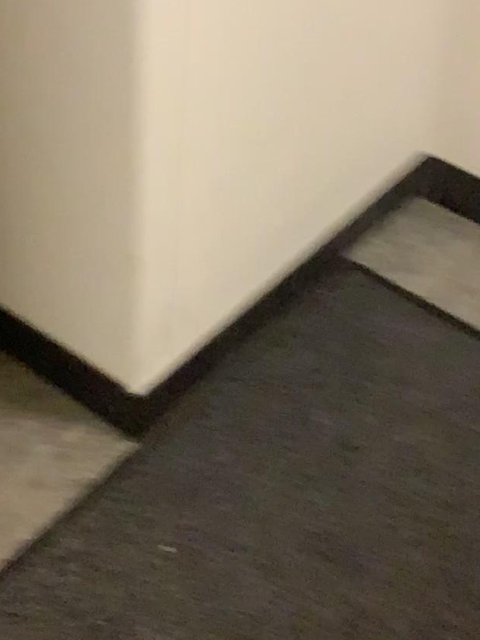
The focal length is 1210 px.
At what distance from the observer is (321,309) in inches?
77.3

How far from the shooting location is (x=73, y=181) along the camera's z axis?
1513mm

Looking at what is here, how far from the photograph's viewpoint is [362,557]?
1637 mm

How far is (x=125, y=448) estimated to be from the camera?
1.75 meters

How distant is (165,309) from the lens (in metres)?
1.68

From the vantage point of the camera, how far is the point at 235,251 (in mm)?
1762

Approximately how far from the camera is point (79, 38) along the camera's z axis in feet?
4.43

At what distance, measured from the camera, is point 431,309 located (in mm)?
1977

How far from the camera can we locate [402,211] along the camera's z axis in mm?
2143

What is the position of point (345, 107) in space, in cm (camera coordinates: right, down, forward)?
(16, -32, 182)
